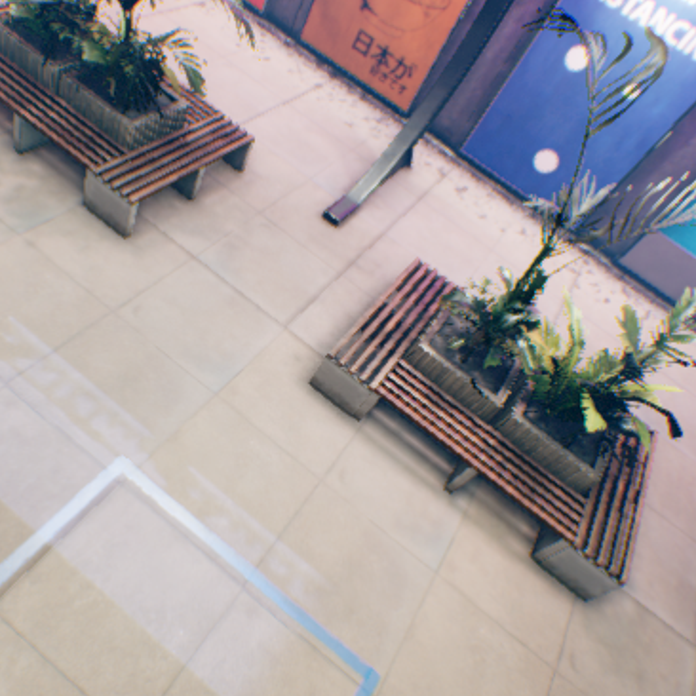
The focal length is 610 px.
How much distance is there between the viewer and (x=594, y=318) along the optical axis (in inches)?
432

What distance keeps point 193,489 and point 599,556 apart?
14.2 ft

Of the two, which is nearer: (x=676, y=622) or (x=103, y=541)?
(x=103, y=541)

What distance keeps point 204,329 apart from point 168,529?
8.29 ft

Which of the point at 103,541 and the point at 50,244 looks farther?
the point at 50,244

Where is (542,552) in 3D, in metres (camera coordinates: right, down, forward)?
(2.11, 2.28, 7.00)

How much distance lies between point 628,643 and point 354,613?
3.30m

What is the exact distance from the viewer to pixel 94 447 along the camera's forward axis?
559cm

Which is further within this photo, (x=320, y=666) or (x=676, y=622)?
(x=676, y=622)

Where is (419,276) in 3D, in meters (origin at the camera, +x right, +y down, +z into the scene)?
(0.91, -0.95, 8.50)

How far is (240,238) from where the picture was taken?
330 inches

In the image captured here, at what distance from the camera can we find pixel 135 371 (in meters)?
6.32

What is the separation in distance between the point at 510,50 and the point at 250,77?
456 centimetres

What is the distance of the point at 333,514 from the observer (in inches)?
249

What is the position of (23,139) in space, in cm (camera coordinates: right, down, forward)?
(-415, -265, 740)

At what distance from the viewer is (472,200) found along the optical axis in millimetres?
11791

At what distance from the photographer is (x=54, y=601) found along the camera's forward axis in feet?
15.2

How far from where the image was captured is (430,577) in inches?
251

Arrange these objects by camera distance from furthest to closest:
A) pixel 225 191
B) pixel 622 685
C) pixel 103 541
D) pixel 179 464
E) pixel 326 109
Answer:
1. pixel 326 109
2. pixel 225 191
3. pixel 622 685
4. pixel 179 464
5. pixel 103 541

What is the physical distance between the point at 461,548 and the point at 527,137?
25.8 feet

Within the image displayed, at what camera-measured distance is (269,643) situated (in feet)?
17.1

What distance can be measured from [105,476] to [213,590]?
1.47m

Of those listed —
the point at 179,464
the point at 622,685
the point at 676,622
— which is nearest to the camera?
the point at 179,464
